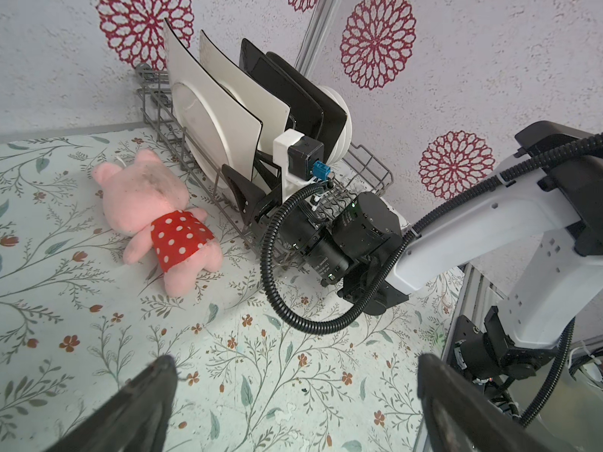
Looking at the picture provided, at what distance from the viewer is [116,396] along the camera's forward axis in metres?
0.068

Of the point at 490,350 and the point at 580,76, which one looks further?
the point at 580,76

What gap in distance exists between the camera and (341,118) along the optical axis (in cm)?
45.6

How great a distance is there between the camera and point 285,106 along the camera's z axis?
0.334 metres

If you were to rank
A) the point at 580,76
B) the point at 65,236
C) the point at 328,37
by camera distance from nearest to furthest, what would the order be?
1. the point at 65,236
2. the point at 580,76
3. the point at 328,37

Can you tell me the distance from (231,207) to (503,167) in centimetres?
41.0

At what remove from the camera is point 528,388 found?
0.519m

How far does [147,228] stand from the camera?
33.8cm

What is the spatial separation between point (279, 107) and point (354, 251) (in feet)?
0.670

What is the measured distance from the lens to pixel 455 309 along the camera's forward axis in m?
0.586

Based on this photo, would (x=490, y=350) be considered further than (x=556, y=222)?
Yes

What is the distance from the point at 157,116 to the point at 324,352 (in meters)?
0.562

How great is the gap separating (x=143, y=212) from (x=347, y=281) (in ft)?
0.932

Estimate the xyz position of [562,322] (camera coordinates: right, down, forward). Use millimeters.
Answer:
(339, 117, 333)

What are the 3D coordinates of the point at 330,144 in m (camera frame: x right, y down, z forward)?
(0.054, -0.148, 0.486)

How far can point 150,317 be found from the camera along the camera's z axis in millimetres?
322

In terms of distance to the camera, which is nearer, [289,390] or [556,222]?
[556,222]

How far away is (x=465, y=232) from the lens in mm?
263

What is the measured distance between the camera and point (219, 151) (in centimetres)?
36.3

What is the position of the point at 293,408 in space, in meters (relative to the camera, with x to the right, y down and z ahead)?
(-0.011, 0.220, 0.327)

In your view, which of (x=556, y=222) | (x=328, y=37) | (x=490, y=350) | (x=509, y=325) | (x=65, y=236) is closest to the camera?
(x=556, y=222)

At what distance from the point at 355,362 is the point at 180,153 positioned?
1.580ft

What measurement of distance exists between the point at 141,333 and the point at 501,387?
0.598 metres
